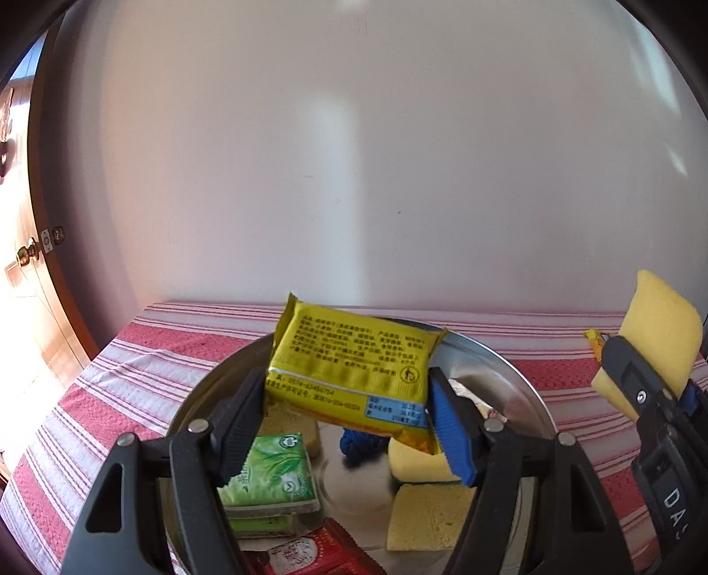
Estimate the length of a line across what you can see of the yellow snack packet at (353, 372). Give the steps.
Real size ≈ 6.7 cm
Endpoints: (271, 353), (428, 390)
Size in the image = √((428 - 271)² + (390 - 353)²) = 161 px
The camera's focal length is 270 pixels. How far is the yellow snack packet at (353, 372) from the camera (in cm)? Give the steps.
Depth = focal length · real size / size in the image = 270 · 6.7 / 161 = 11.2 cm
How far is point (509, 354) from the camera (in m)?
0.273
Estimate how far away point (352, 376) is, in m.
0.107
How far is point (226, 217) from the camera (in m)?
0.353
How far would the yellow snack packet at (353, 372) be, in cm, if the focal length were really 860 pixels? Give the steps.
Depth = focal length · real size / size in the image = 860 · 6.7 / 161 = 35.8 cm
